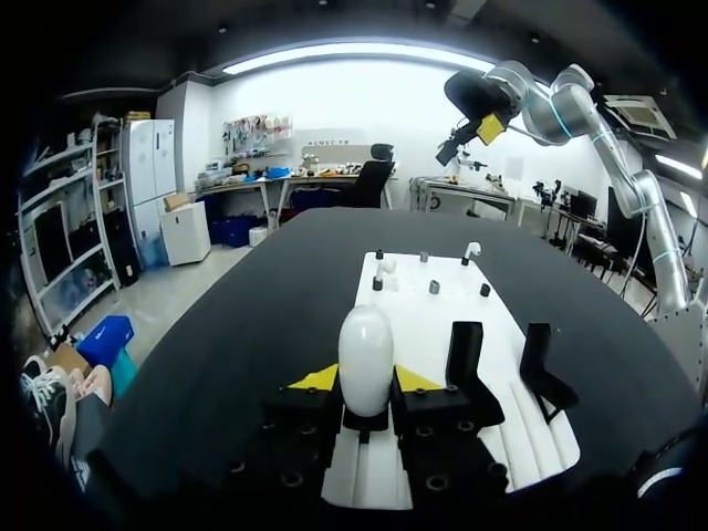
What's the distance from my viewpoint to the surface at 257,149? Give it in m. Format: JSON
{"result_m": 2.61}
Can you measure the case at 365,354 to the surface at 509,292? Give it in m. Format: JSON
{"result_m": 0.25}
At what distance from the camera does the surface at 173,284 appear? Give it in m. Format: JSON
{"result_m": 1.63}
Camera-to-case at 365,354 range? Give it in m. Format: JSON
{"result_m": 0.09}
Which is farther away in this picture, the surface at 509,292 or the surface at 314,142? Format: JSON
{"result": "surface at 314,142"}
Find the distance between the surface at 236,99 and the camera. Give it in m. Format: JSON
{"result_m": 2.23}
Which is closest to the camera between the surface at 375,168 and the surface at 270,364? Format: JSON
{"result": "surface at 270,364"}
